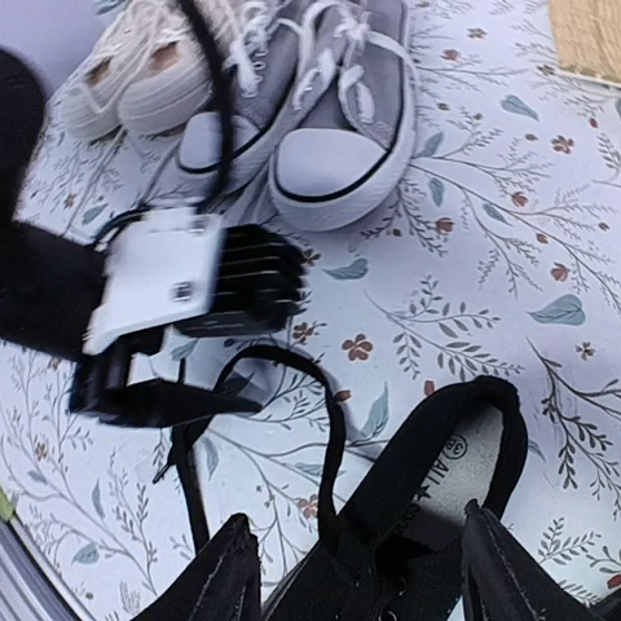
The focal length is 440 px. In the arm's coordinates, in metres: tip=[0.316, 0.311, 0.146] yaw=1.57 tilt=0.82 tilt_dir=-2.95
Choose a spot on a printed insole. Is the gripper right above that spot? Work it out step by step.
Printed insole: pixel (459, 478)
Spot straight below the gripper: (403, 501)
Offset right in the image ≈ 0.025 m
Offset up in the image ≈ 0.008 m
Image right, in the arm's axes = (cos(yaw), sin(yaw)) = (cos(1.57), sin(1.57)) = (0.001, 1.000)
Image up, in the arm's axes = (-sin(yaw), cos(yaw)) = (-1.000, 0.001)
Move = offset right * image right + offset up * image up = 0.025 * (0.001, 1.000) + 0.008 * (-1.000, 0.001) = (-0.008, 0.025) m
Target = tip + move = (0.316, 0.311) + (-0.008, 0.025) = (0.308, 0.336) m
Distance to move = sqrt((-0.008)^2 + 0.025^2) = 0.026 m
Lined up (within 0.02 m)? 0.026 >= 0.02, so no
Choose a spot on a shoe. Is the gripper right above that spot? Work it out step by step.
Shoe: pixel (344, 161)
Spot straight below the gripper: (403, 501)
Offset right in the image ≈ -0.023 m
Offset up in the image ≈ 0.185 m
Image right, in the arm's axes = (cos(yaw), sin(yaw)) = (cos(1.57), sin(1.57)) = (0.001, 1.000)
Image up, in the arm's axes = (-sin(yaw), cos(yaw)) = (-1.000, 0.001)
Move = offset right * image right + offset up * image up = -0.023 * (0.001, 1.000) + 0.185 * (-1.000, 0.001) = (-0.185, -0.023) m
Target = tip + move = (0.316, 0.311) + (-0.185, -0.023) = (0.131, 0.288) m
Distance to move = sqrt((-0.185)^2 + (-0.023)^2) = 0.186 m
Lined up (within 0.02 m)? 0.186 >= 0.02, so no
